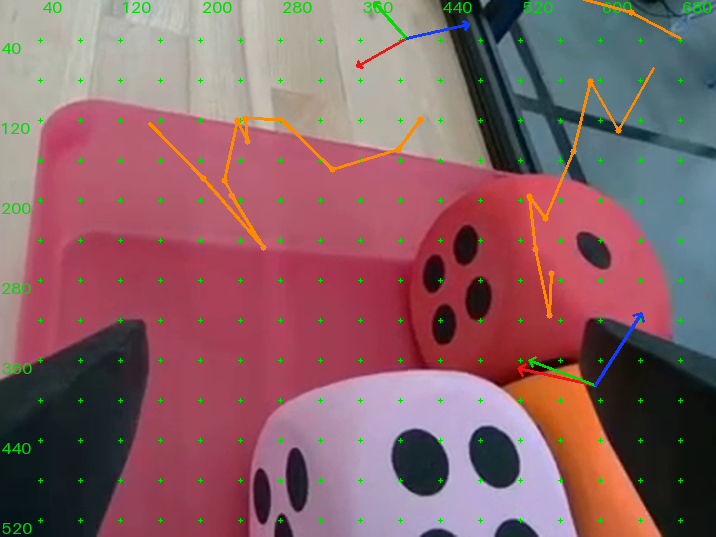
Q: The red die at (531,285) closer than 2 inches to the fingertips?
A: No
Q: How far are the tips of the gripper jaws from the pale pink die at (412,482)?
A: 2.8 inches
